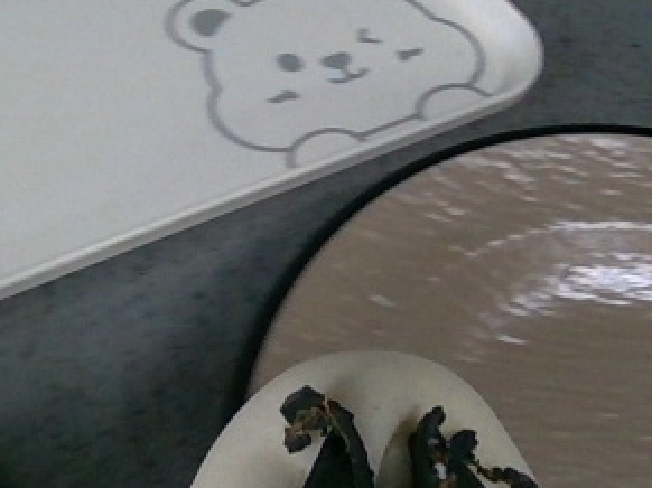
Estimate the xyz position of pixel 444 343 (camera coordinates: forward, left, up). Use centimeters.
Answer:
(23.5, -3.1, -2.6)

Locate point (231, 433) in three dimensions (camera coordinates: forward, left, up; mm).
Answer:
(108, 11, -23)

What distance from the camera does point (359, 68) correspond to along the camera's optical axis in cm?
34.5

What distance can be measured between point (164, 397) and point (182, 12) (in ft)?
0.582

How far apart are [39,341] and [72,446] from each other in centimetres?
3.5

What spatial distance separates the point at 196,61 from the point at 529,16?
0.454ft

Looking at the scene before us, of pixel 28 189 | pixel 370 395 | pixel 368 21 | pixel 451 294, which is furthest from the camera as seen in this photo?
pixel 368 21

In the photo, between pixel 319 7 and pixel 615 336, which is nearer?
pixel 615 336

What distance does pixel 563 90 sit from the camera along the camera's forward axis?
0.344 meters

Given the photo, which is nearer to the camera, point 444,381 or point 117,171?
point 444,381

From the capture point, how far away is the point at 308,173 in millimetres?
293

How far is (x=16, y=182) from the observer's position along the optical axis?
11.41 inches

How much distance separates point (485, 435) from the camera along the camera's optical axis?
0.103 meters

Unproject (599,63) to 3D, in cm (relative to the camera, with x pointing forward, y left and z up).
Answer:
(35.6, -10.7, 7.0)

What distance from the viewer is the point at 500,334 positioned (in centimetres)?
24.4

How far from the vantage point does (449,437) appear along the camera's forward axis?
0.317ft

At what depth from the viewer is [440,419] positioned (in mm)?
99

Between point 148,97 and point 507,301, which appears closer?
point 507,301

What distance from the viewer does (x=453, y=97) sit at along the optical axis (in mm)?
337

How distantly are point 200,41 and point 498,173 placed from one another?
148 millimetres

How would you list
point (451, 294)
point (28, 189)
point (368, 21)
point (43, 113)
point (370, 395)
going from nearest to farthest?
point (370, 395) → point (451, 294) → point (28, 189) → point (43, 113) → point (368, 21)

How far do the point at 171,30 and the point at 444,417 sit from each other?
0.282 metres

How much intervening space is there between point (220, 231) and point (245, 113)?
5.7 cm
